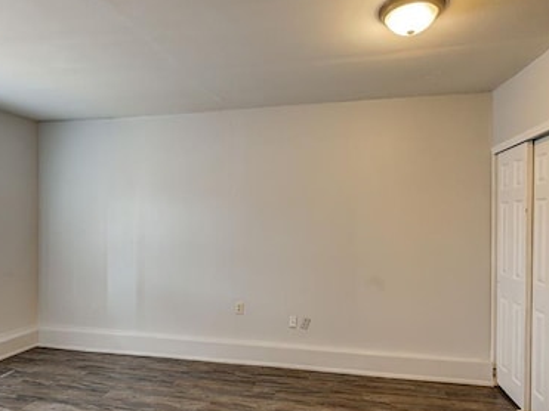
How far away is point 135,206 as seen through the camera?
422 centimetres

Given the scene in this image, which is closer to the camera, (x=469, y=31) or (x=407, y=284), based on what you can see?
(x=469, y=31)

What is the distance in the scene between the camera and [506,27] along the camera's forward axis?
235 centimetres

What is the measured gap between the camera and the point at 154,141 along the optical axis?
165 inches

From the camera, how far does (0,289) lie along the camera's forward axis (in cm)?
392

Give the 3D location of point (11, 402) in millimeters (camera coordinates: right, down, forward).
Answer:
(-2015, 1514, 2905)

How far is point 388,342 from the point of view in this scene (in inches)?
141

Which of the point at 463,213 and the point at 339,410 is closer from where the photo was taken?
the point at 339,410

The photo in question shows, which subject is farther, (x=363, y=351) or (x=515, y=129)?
(x=363, y=351)

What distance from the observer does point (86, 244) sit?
14.1 feet

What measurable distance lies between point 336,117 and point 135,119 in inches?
83.1

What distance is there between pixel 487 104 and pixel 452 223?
1.06 metres

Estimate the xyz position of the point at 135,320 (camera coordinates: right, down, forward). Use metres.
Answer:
(-1.48, 1.23, 4.13)

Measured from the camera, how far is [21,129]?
4.23 m

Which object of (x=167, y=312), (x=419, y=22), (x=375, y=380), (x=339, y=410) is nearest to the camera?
(x=419, y=22)

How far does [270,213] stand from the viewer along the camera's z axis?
3888mm

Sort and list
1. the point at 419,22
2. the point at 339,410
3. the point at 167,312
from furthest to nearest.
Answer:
the point at 167,312, the point at 339,410, the point at 419,22

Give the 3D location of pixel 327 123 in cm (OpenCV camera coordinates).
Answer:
(50, -76, 381)

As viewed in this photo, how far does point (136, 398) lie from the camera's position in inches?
119

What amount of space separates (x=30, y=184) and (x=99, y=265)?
1.19 metres

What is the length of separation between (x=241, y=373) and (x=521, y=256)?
8.20 feet

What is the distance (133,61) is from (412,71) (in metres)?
2.00

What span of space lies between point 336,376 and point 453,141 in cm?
233
